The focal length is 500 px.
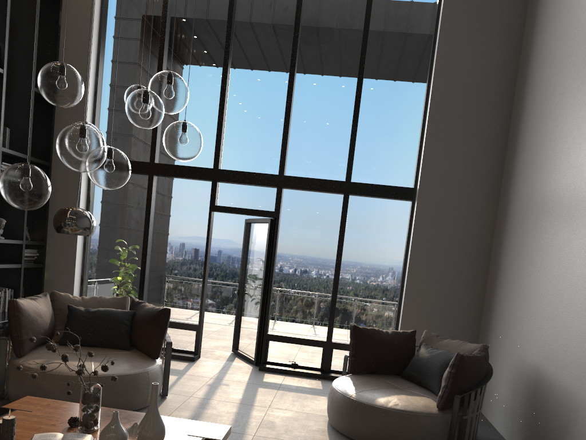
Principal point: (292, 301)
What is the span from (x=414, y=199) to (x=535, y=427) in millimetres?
3147

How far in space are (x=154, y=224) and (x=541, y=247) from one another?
468 centimetres

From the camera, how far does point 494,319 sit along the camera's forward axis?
560 centimetres

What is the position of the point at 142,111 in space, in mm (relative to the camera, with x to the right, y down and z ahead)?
(-723, -911, 2401)

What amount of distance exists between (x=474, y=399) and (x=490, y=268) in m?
2.19

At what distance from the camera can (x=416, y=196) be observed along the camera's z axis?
6.12 metres

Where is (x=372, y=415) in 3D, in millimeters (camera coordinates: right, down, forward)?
(663, 945, 4159)

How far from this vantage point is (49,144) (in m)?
6.46

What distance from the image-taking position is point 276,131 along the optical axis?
646cm

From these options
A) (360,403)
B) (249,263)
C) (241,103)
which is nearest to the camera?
(360,403)

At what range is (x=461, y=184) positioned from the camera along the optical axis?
601 centimetres

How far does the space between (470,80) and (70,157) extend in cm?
507

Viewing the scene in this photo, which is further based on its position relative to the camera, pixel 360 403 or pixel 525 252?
pixel 525 252

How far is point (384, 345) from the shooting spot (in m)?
5.11

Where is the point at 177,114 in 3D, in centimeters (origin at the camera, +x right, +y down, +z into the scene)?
(-151, -245, 657)

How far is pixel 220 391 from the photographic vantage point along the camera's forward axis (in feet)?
17.6

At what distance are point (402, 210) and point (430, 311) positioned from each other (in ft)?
4.37

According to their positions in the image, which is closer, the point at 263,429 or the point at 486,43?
the point at 263,429

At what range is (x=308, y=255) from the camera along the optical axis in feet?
21.5

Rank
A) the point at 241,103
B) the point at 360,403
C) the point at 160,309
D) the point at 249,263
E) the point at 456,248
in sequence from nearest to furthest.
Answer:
the point at 360,403, the point at 160,309, the point at 456,248, the point at 241,103, the point at 249,263

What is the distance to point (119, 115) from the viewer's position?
666 centimetres

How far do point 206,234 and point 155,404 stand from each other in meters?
4.20

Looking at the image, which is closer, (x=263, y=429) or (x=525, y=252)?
(x=263, y=429)
